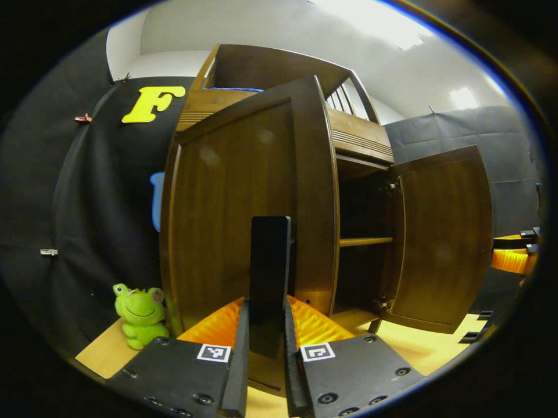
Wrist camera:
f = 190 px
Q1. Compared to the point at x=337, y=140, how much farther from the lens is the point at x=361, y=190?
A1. Approx. 0.198 meters.

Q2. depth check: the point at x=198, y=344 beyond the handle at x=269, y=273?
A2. No.

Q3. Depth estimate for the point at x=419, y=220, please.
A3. Approx. 0.386 meters.

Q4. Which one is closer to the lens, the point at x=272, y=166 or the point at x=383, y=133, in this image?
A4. The point at x=272, y=166.

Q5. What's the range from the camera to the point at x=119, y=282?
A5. Approx. 0.514 meters.

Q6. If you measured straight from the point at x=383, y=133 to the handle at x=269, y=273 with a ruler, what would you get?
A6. Approx. 0.593 meters.

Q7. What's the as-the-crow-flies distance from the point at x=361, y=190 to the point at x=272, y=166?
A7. Approx. 0.532 meters.

